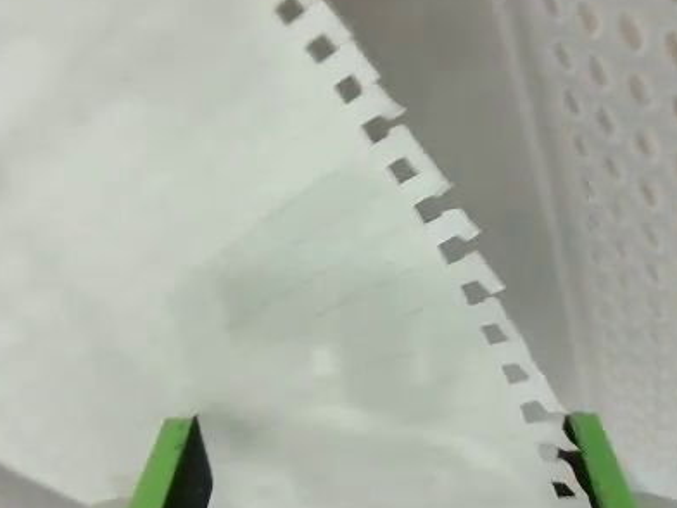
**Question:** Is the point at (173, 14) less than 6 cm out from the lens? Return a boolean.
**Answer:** false

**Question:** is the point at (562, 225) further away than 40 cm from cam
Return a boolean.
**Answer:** false

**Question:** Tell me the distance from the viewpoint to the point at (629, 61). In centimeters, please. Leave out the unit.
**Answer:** 10.1

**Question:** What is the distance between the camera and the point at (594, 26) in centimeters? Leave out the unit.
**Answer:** 10.5

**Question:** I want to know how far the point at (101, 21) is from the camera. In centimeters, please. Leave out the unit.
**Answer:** 10.4

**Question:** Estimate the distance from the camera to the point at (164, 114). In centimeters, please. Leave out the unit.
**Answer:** 11.7

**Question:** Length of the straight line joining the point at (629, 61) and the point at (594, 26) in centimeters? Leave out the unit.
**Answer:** 1.0

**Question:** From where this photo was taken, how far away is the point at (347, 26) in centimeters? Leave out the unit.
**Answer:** 11.8

